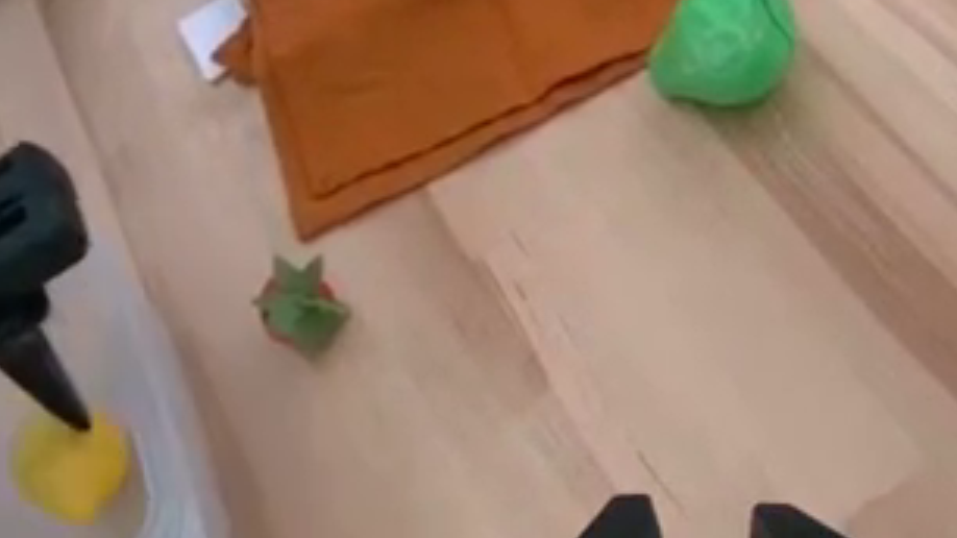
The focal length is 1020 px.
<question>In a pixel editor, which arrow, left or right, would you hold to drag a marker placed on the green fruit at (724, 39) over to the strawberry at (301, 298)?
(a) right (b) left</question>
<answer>(b) left</answer>
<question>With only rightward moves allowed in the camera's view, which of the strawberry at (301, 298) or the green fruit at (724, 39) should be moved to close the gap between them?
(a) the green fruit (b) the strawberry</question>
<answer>(b) the strawberry</answer>
